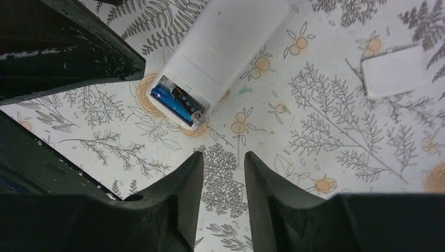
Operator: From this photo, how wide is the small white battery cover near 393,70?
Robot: About 3.6 cm.
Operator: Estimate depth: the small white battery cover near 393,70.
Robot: About 18.9 cm.
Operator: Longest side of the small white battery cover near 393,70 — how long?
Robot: About 5.2 cm.
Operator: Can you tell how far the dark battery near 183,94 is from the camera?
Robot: About 19.3 cm.
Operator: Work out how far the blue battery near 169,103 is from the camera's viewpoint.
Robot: About 19.7 cm.
